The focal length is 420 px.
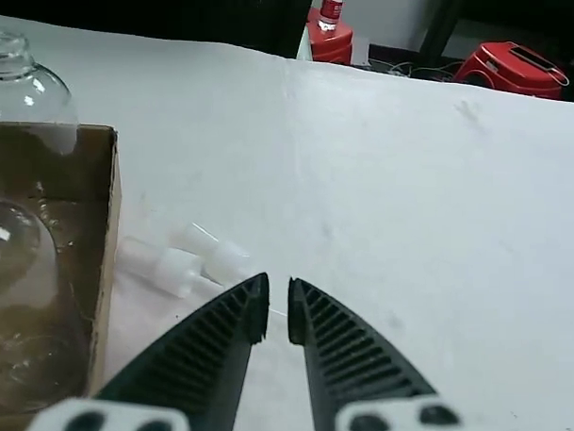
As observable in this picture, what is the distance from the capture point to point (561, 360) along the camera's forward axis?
264mm

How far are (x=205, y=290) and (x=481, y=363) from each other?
169 mm

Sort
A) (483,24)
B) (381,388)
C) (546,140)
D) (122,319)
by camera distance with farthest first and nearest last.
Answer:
(483,24) → (546,140) → (122,319) → (381,388)

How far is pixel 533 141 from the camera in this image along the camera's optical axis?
44.5 cm

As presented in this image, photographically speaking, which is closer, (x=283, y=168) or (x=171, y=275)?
(x=171, y=275)

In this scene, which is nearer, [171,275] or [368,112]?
[171,275]

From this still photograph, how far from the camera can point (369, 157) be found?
1.218 ft

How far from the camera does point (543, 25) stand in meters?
1.630

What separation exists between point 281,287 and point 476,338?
0.126 m

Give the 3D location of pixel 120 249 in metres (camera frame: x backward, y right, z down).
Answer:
(-0.250, -0.097, 0.020)

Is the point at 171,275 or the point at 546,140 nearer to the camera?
the point at 171,275

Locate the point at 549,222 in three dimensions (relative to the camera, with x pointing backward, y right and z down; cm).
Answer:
(-35.6, 22.1, 0.6)

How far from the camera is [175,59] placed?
0.418 m

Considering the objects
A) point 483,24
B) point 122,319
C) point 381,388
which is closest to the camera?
point 381,388

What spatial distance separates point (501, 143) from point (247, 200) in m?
0.281

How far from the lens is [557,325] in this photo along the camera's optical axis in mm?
281

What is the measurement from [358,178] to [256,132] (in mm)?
96

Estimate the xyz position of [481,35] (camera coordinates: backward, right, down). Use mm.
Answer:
(-1742, 796, -738)

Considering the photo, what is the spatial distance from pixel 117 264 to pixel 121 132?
130 mm

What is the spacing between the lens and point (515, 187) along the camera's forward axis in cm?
38.1

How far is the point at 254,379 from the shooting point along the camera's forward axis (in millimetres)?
221

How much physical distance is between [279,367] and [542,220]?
26.6 centimetres

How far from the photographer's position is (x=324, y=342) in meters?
0.104
